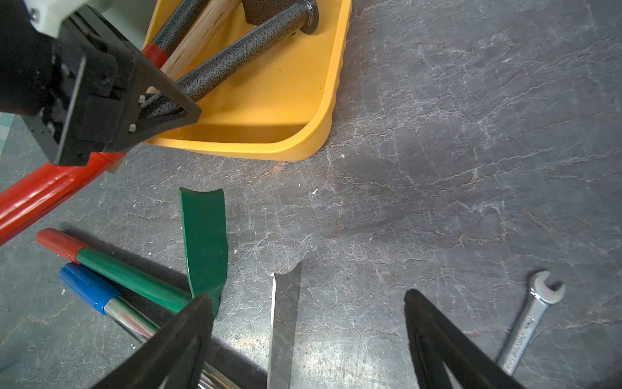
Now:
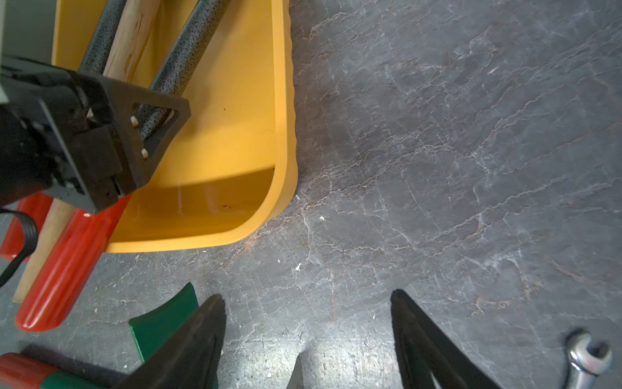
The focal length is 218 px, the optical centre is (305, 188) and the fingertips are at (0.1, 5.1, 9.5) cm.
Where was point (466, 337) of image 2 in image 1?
[446, 264]
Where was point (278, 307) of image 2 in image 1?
[291, 221]
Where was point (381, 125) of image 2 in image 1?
[406, 90]
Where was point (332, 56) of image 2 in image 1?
[376, 32]
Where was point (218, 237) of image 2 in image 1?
[254, 146]
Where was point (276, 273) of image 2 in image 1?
[295, 194]
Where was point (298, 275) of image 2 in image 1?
[313, 198]
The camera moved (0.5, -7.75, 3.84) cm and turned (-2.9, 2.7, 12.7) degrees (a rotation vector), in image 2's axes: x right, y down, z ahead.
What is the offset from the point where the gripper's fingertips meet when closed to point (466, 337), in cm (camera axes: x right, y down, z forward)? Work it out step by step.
In image 1: (446, 264)
Lens distortion: small
With the camera's turn undone = (446, 264) rotated by (2.9, -2.7, -12.7) degrees = (442, 220)
Shift in y = 220 - 337 = -117 px
Pixels from centre = 220 - 188 = 32 px
Depth = (focal length * move down - pixels from centre * move ahead) / shift = (218 * (-7.75) - 32 * 3.84) / (-117) = (-1689.5 - 122.88) / (-117) = -1812.38 / (-117) = 15.5 cm
Right of the camera: about 11.5 cm
Down from the camera: about 9.9 cm
From the fingertips = (right, down, depth) - fingertips = (11.5, 9.9, 15.5) - (0.1, 5.1, 9.5) = (11.4, 4.8, 6.0) cm
Between the fingers? no
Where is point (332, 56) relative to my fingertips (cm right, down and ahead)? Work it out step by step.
In image 1: (376, 32)
Lens distortion: small, but non-square pixels can throw off triangulation
Depth: about 21.3 cm
Right of the camera: about 2.6 cm
Down from the camera: about -12.0 cm
From the fingertips = (right, down, depth) - fingertips = (2.6, -12.0, 21.3) - (0.1, 5.1, 9.5) = (2.5, -17.1, 11.8) cm
Between the fingers? no
